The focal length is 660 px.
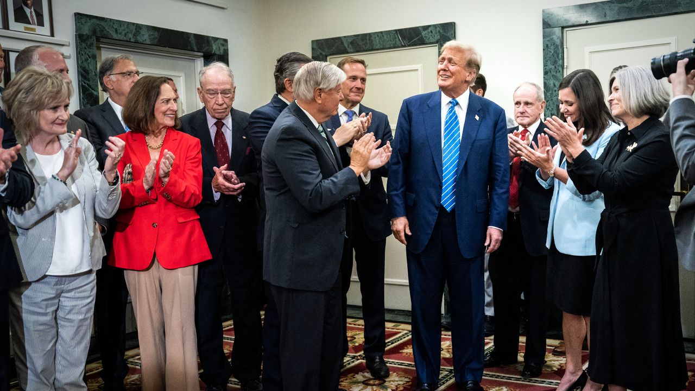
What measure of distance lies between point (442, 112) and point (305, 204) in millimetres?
1119

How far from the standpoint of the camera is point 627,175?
2623 mm

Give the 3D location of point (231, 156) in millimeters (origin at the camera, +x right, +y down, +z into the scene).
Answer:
(-619, -207, 3512)

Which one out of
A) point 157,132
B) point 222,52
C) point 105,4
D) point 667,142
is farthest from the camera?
point 222,52

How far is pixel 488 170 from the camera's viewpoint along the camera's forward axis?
3.30 meters

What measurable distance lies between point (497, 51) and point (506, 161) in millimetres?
1765

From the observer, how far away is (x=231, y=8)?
17.8 feet

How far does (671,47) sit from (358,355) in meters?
2.79

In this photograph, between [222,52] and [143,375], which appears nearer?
[143,375]

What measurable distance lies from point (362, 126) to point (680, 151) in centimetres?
138

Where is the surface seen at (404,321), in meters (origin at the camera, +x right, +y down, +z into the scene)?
(0.43, 0.95, 4.96)

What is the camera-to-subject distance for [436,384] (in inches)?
131

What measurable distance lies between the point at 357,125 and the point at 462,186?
0.61 m

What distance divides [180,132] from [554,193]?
1889 mm

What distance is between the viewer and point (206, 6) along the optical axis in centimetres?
520

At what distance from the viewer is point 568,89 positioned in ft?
10.9

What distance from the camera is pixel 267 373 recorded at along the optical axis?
10.1 feet

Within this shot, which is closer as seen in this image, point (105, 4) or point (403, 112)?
point (403, 112)

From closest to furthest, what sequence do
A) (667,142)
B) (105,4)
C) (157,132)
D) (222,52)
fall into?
(667,142)
(157,132)
(105,4)
(222,52)

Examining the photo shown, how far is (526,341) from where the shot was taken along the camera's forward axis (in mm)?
3617

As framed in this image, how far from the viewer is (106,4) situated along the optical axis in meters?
4.44

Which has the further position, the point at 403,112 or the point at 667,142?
the point at 403,112

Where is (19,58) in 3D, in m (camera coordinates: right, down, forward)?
(-1.71, -0.72, 3.43)
